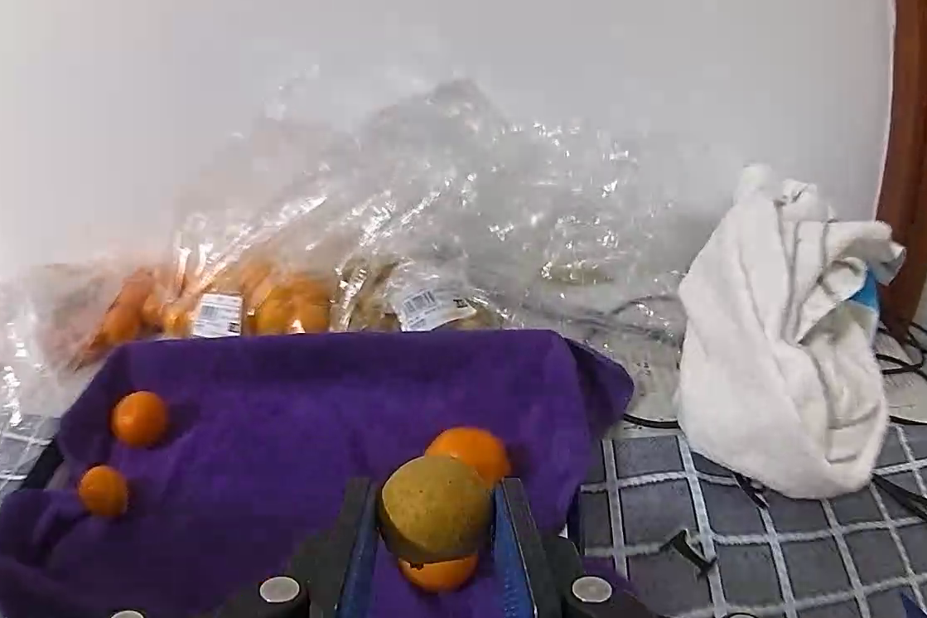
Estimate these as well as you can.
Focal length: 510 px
Looking at the small round yellow-green fruit at (x=436, y=500), how wide is it? Use a full sentence.
Edge to edge, the small round yellow-green fruit at (x=436, y=500) spans 25 millimetres.
How far away does the purple towel sit from the point where this was shot? Use a full sentence.
The distance from the camera to the purple towel is 314 millimetres.
Quick one: depth of the small round yellow-green fruit at (x=436, y=500)? Use a full sentence.
The z-distance from the camera to the small round yellow-green fruit at (x=436, y=500) is 106 millimetres.
